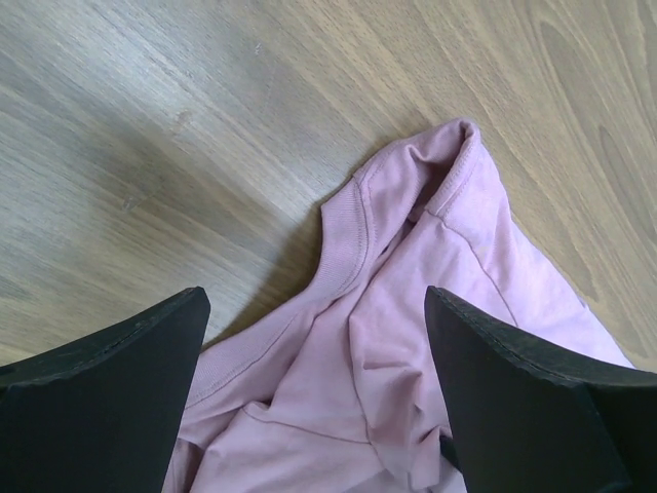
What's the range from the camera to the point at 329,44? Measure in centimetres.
I'd say 19.6 centimetres.

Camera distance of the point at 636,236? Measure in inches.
It's 13.7 inches away.

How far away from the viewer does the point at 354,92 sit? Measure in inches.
Roughly 8.2 inches from the viewpoint.

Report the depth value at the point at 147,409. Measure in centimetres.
10.3 centimetres, roughly.

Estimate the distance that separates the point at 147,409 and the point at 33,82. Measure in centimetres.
My estimate is 13.5 centimetres.

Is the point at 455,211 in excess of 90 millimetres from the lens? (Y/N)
Y

